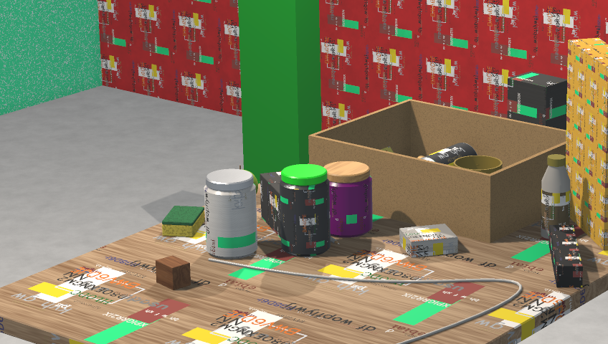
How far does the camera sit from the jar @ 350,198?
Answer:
approximately 3.29 metres
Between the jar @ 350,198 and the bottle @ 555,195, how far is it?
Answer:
approximately 0.35 metres
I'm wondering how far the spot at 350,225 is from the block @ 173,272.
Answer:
approximately 0.37 metres
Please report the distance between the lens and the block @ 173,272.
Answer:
approximately 3.09 metres
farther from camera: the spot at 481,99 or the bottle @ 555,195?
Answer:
the spot at 481,99
